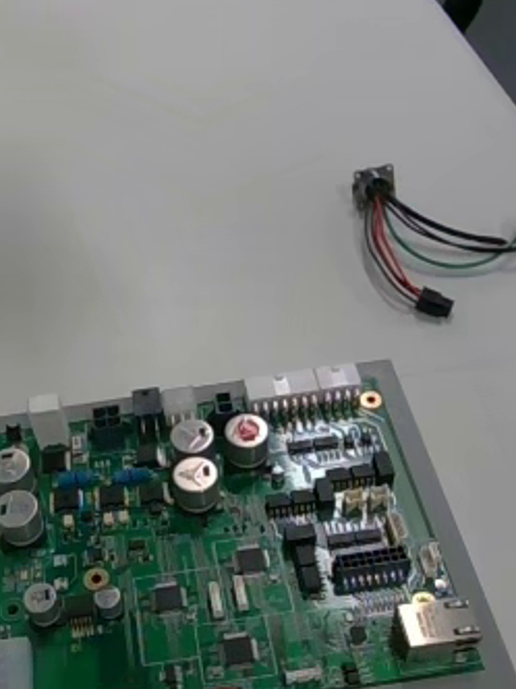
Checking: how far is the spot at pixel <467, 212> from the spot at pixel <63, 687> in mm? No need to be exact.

559 millimetres

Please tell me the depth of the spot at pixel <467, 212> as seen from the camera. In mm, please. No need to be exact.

719 millimetres

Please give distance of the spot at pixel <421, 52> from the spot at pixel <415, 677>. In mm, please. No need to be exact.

776 millimetres

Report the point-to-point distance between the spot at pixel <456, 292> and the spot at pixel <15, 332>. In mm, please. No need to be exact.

334 millimetres

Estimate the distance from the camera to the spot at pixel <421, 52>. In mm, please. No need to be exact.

921 millimetres

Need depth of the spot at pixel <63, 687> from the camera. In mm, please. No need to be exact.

267 millimetres

